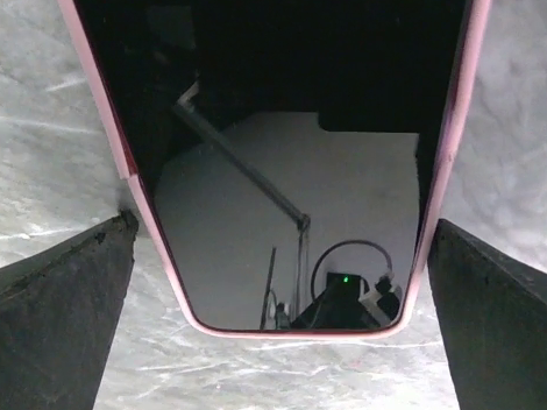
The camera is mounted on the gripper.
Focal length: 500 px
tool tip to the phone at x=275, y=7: 7.3 cm
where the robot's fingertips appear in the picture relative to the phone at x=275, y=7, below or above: below
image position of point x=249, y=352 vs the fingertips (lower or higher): lower
